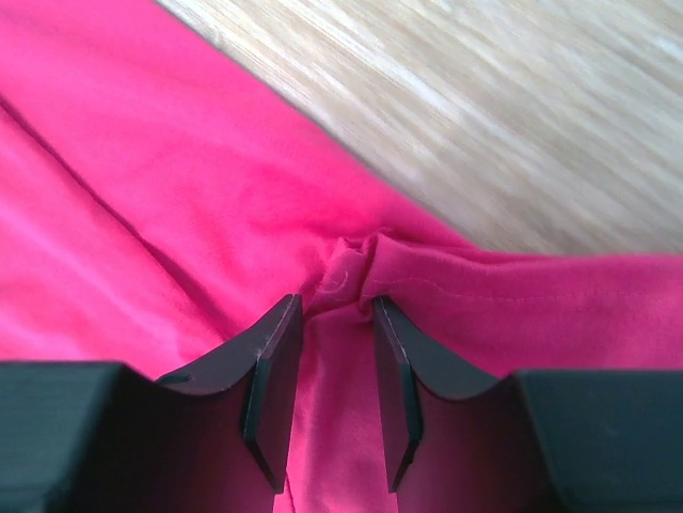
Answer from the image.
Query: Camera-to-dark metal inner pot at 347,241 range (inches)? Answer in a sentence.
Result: This photo doesn't show any dark metal inner pot.
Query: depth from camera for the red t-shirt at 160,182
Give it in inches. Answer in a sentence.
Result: Relative to the camera, the red t-shirt at 160,182 sits at a depth of 6.8 inches.
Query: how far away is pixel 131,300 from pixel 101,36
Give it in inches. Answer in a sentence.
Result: The Euclidean distance from pixel 101,36 to pixel 131,300 measures 4.5 inches.
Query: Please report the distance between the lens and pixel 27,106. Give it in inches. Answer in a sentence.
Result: From the lens, pixel 27,106 is about 7.4 inches away.
